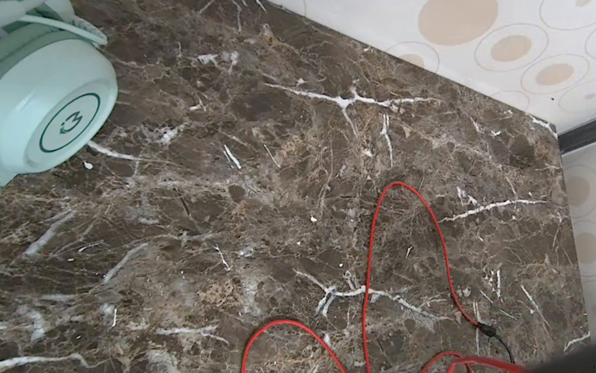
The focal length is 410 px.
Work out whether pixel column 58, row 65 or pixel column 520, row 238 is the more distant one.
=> Pixel column 520, row 238 sits farther back.
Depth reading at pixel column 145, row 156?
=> Depth: 406 mm.
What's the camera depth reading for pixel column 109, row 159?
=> That's 394 mm.
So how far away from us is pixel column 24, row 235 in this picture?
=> Its depth is about 356 mm.
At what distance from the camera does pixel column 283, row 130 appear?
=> It's 472 mm away.
